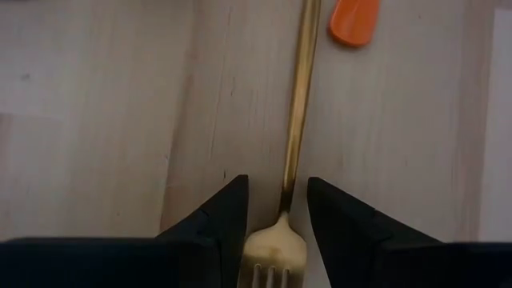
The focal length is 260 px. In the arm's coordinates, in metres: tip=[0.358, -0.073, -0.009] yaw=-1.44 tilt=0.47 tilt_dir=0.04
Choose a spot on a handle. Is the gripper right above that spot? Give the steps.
Handle: pixel (308, 32)
Going straight down, the gripper lands at: (281, 191)
Error right in the image ≈ 0.012 m
Error up in the image ≈ 0.066 m
Image right, in the arm's axes = (cos(yaw), sin(yaw)) = (cos(-1.44), sin(-1.44)) = (0.130, -0.991)
Image up, in the arm's axes = (-sin(yaw), cos(yaw)) = (0.991, 0.130)
Move = error right × image right + error up × image up = 0.012 × (0.130, -0.991) + 0.066 × (0.991, 0.130) = (0.067, -0.003) m
Target = tip + move = (0.358, -0.073) + (0.067, -0.003) = (0.425, -0.076) m
Distance to move = √(0.067² + (-0.003)²) = 0.067 m
Lined up (within 0.02 m)? 0.067 ≥ 0.02, so no
